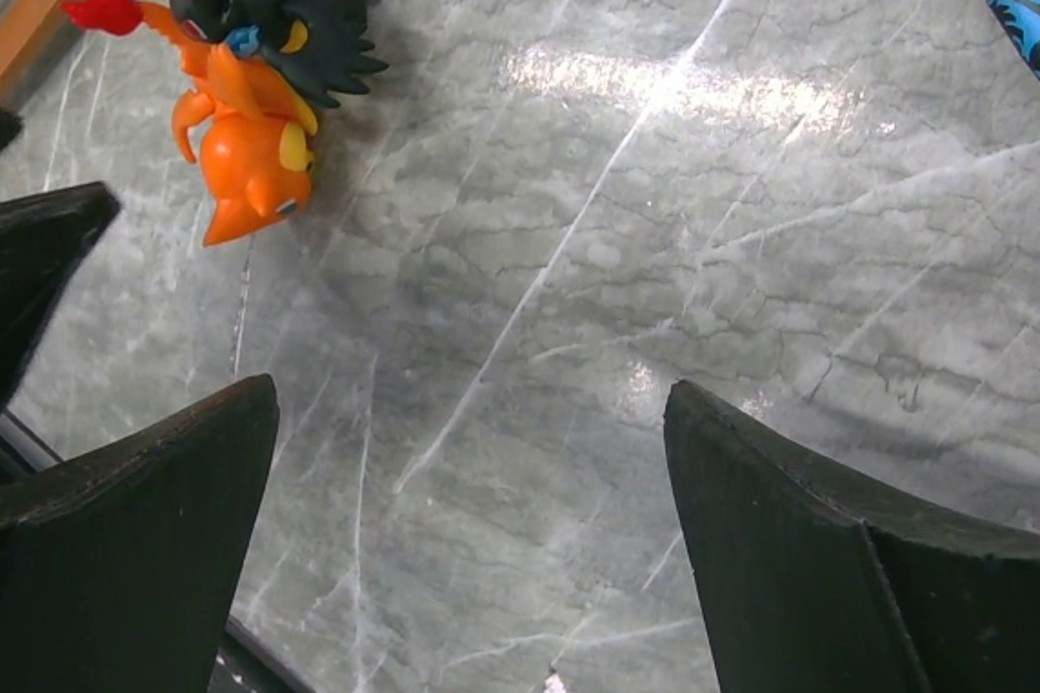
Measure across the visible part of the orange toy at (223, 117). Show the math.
Actual span ≈ 7.6 cm
Edges: (154, 2), (284, 219)
Span in the image = √((284 − 154)² + (219 − 2)²) = 253 px
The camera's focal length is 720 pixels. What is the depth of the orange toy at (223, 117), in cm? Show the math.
Distance = focal length × actual span ÷ span in the image = 720 × 7.6 ÷ 253 = 21.6 cm
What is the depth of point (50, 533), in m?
0.076
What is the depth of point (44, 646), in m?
0.075
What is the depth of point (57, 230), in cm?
20.8
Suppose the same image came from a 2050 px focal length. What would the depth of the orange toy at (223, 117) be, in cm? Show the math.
Distance = focal length × actual span ÷ span in the image = 2050 × 7.6 ÷ 253 = 61.6 cm
